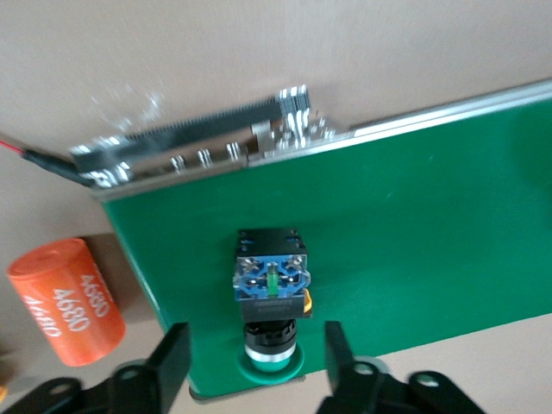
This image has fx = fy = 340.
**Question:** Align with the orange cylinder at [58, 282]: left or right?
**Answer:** Left.

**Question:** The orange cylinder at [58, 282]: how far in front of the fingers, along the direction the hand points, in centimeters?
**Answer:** Roughly 5.0 centimeters.

